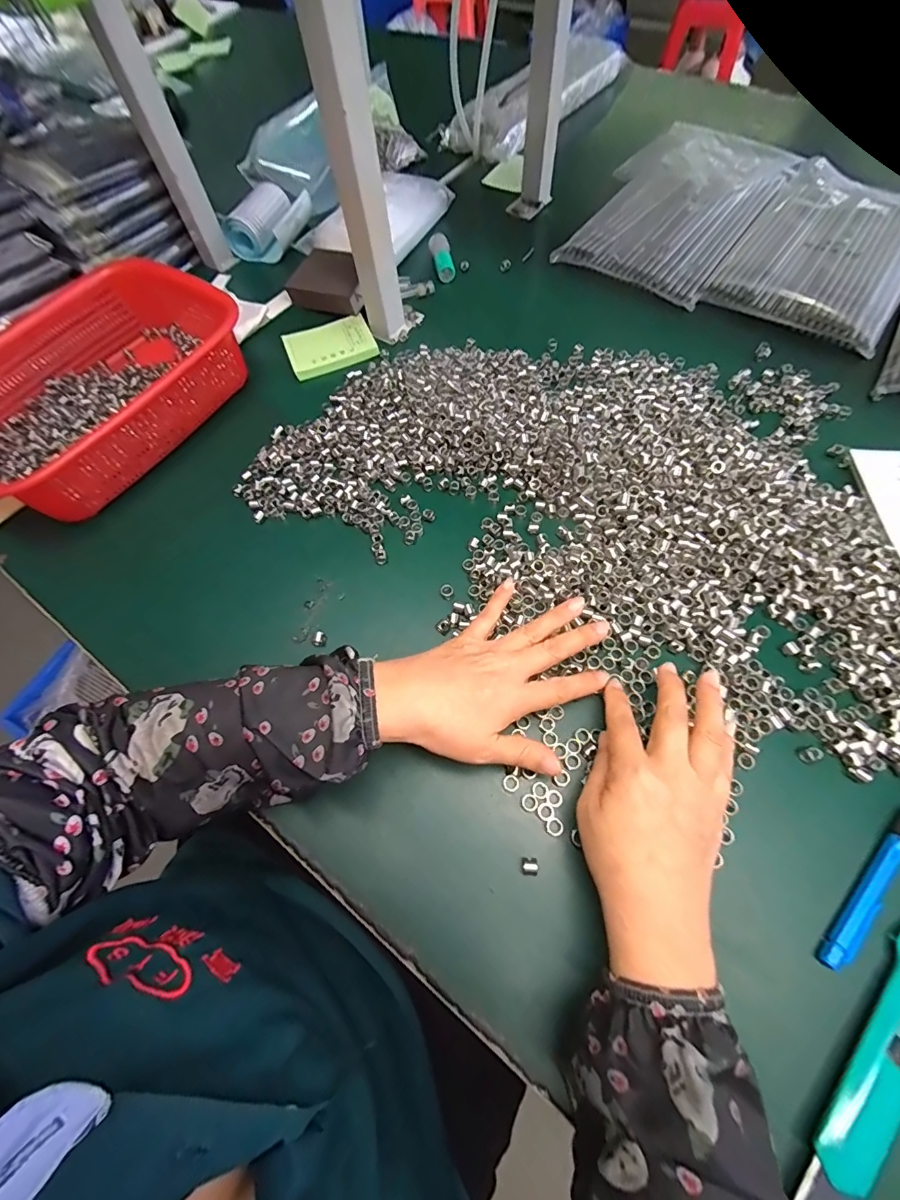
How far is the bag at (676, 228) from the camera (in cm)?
57.8
